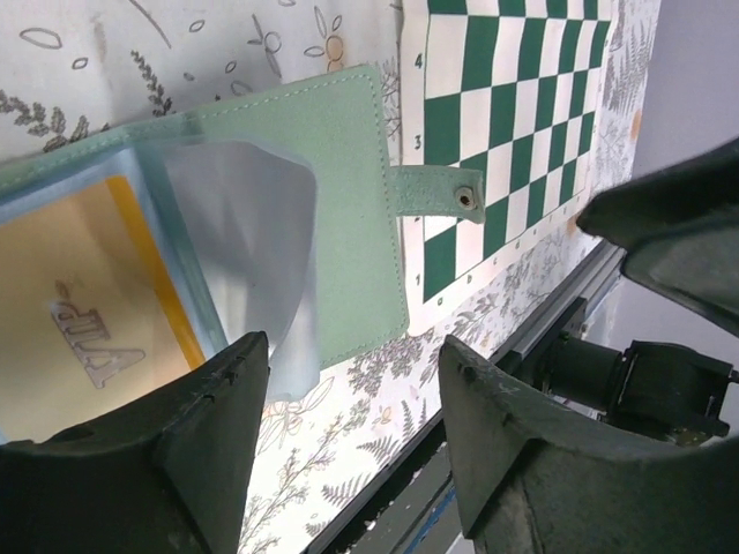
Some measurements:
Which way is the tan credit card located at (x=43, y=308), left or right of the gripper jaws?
left
